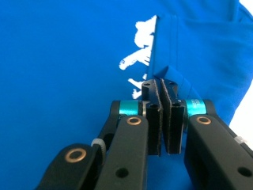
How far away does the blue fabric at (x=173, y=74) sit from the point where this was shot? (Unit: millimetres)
120

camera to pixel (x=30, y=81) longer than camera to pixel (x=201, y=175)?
Yes

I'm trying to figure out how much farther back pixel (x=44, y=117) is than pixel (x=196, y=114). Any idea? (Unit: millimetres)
43

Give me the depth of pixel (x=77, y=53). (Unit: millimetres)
142

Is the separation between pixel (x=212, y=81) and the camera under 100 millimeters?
No

